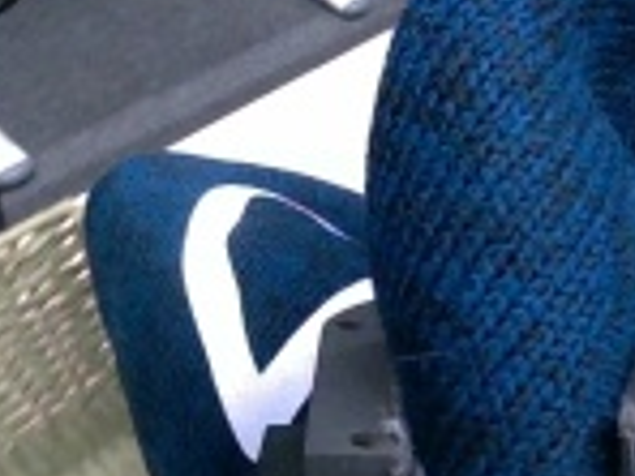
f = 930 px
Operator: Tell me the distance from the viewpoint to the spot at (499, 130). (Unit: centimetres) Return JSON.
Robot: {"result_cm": 8.0}
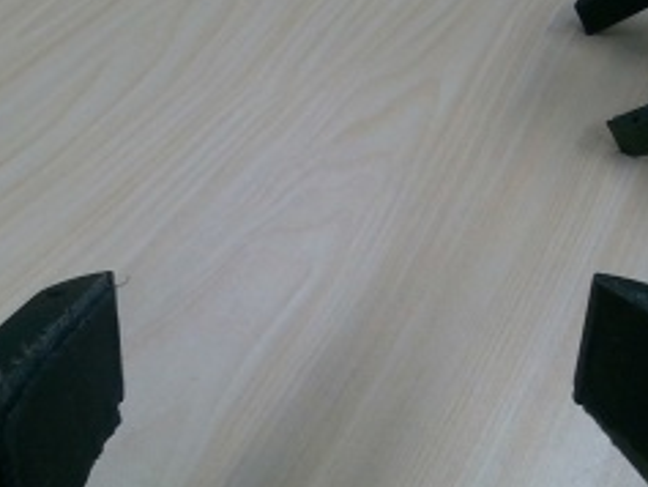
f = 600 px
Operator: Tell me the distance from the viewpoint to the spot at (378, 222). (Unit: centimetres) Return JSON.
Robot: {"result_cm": 25.0}
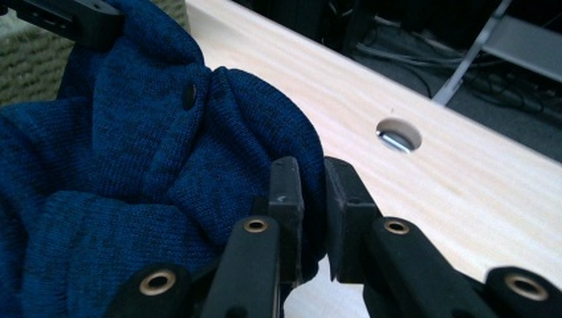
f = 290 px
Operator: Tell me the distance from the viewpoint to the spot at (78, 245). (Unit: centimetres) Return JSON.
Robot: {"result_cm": 8.8}
